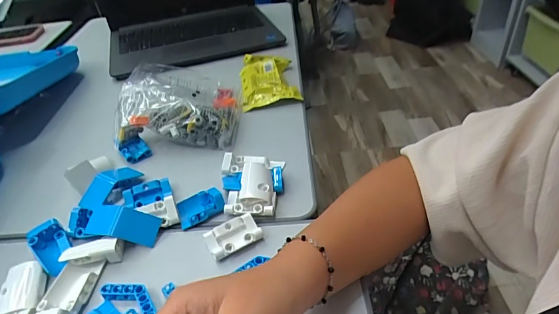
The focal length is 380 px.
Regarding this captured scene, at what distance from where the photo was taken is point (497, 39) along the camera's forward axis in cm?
169.8

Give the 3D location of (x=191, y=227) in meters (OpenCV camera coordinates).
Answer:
(-0.088, 0.071, 0.385)

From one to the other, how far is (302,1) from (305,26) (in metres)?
0.317

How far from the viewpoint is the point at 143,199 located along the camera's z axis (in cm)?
41.2

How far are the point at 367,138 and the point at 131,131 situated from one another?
1092mm

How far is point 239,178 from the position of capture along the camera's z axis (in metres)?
0.433

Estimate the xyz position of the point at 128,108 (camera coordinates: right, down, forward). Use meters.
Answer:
(-0.195, -0.062, 0.494)

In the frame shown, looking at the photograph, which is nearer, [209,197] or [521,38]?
[209,197]

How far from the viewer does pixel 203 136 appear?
47.3 cm

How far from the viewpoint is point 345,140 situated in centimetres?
145.0

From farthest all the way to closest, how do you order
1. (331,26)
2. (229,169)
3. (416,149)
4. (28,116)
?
(331,26)
(28,116)
(229,169)
(416,149)

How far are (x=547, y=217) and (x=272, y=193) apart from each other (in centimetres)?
23.5

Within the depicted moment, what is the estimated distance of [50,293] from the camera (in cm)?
32.3

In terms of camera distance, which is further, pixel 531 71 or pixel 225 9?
pixel 531 71

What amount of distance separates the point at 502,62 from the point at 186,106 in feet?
5.435

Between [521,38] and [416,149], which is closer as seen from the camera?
[416,149]

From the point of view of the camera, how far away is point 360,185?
1.145 feet

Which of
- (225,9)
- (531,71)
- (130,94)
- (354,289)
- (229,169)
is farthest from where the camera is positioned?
(531,71)

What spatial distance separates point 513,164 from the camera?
0.292 meters

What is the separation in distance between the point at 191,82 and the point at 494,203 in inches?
16.74

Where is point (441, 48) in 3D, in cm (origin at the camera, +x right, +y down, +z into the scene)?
(80.8, -54.3, 190.4)

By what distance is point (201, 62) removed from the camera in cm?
68.0

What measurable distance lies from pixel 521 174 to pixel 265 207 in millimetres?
223
